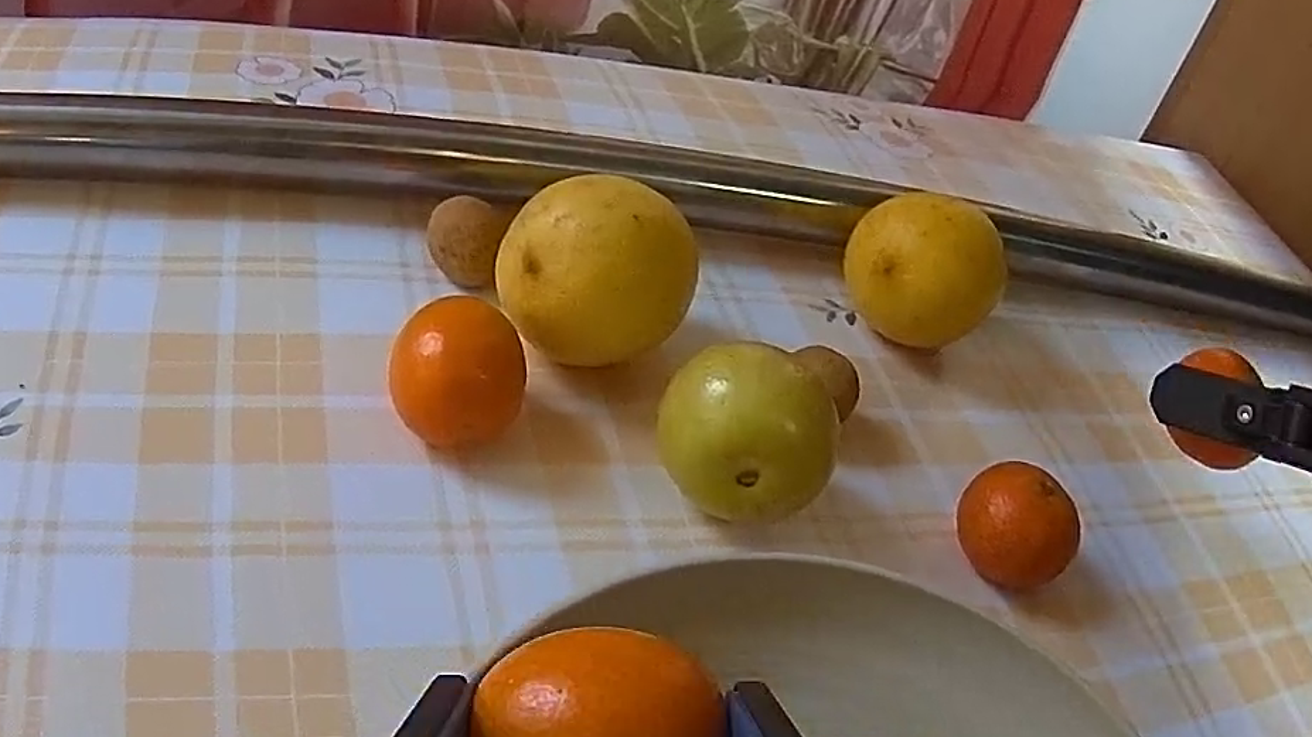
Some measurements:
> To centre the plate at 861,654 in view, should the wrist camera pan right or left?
Right
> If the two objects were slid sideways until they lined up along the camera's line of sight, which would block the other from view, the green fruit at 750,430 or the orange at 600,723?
The orange
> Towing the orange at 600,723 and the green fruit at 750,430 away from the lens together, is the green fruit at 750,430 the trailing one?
No
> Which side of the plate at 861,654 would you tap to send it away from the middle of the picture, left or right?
Left
